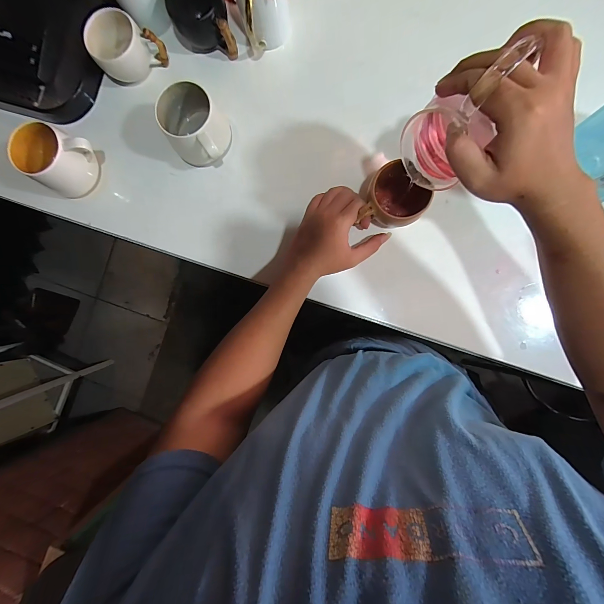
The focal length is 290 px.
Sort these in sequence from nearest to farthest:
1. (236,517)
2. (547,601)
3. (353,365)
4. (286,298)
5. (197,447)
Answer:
(547,601), (236,517), (197,447), (353,365), (286,298)

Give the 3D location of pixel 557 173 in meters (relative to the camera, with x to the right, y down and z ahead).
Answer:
(0.208, -0.105, 0.235)

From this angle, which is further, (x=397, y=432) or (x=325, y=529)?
(x=397, y=432)

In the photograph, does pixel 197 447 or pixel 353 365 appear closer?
pixel 197 447

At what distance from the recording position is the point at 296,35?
1.476 feet

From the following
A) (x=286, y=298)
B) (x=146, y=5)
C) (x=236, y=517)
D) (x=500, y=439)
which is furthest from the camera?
(x=146, y=5)

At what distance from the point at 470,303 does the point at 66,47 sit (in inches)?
28.29

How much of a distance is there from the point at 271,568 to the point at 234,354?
0.707ft

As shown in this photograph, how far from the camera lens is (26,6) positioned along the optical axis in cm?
41.8

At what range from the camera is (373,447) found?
209 mm

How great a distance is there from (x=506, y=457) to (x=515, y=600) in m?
0.084

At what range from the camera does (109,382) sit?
1429 millimetres

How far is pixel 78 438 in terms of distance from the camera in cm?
119.1

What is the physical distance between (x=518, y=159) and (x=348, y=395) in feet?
0.795

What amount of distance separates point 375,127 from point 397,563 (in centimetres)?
49.6

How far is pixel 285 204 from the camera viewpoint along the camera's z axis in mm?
441

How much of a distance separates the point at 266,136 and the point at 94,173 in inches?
11.24

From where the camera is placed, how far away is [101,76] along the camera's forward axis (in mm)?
468

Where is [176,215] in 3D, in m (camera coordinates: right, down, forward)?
(-0.207, -0.142, 0.476)

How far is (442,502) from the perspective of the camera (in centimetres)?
16.4

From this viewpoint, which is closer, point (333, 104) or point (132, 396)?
point (333, 104)

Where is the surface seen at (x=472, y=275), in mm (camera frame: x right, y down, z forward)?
(251, -38, 425)

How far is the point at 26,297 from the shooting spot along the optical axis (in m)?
1.434
